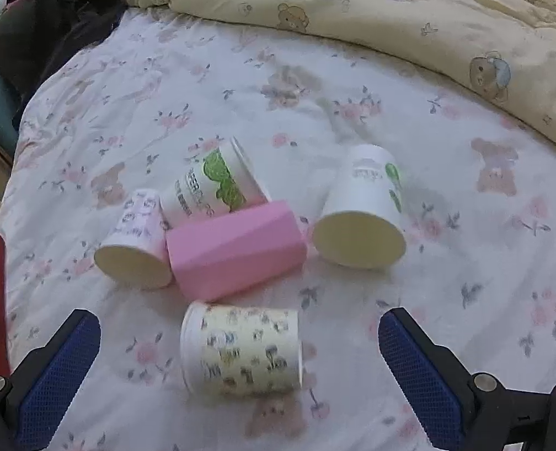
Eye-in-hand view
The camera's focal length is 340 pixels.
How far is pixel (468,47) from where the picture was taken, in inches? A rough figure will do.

11 inches

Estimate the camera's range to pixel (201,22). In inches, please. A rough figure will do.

22 inches

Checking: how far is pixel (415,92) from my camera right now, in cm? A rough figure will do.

33 centimeters

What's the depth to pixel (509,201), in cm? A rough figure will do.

25 centimeters

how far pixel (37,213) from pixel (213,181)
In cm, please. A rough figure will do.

28 centimeters

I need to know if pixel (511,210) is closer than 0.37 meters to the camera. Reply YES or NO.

YES

